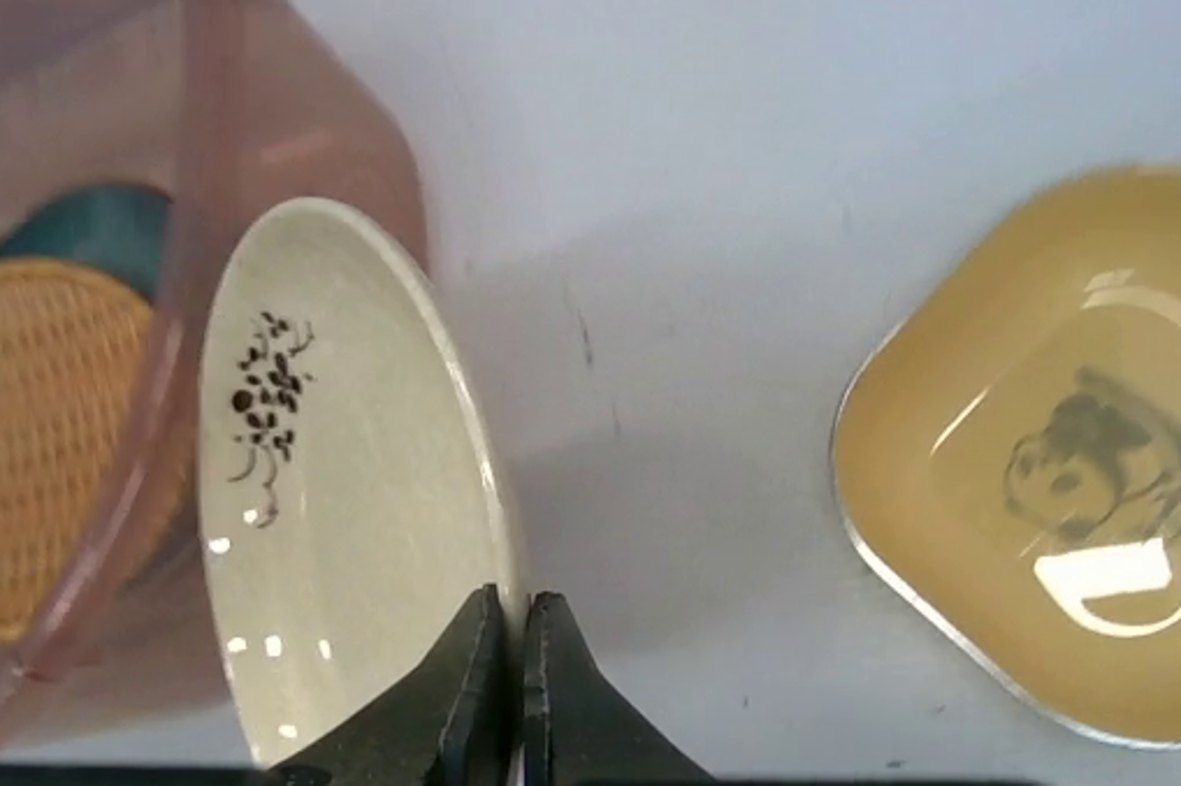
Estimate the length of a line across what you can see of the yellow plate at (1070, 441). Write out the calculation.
True size ≈ 15.4 cm
Edges: (1066, 184), (1066, 722)
Apparent size = 722 - 184 = 538 px
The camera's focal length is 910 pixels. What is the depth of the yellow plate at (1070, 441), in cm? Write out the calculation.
Depth = focal length · true size / apparent size = 910 · 15.4 / 538 = 26.0 cm
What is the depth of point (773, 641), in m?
0.300
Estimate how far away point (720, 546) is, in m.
0.312
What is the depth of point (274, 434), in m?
0.222
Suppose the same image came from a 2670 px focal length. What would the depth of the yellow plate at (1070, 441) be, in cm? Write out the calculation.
Depth = focal length · true size / apparent size = 2670 · 15.4 / 538 = 76.4 cm
